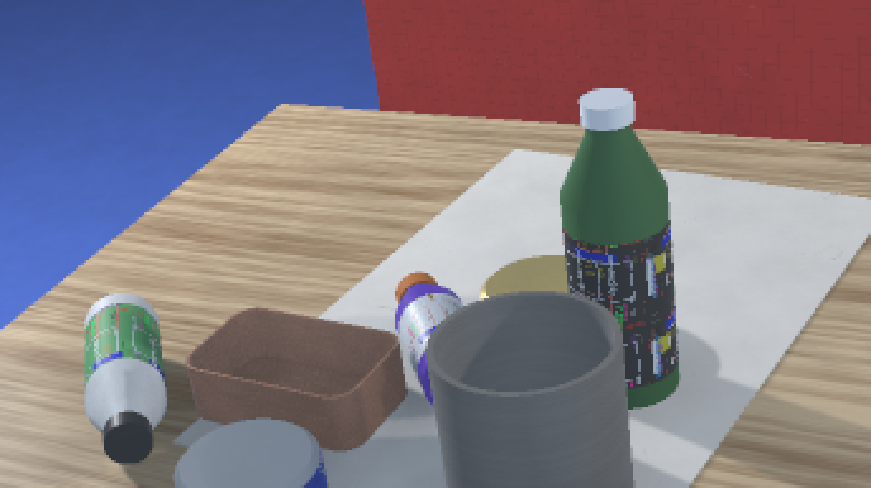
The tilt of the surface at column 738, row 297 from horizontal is 0°.
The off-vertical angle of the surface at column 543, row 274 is 90°.
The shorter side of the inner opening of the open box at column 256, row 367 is 3in.
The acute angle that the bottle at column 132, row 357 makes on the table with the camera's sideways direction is 78°.
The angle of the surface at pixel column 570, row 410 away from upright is 0°.
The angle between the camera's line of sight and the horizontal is 28°.
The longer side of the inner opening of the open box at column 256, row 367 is 5in.
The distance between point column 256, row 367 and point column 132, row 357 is 4in.
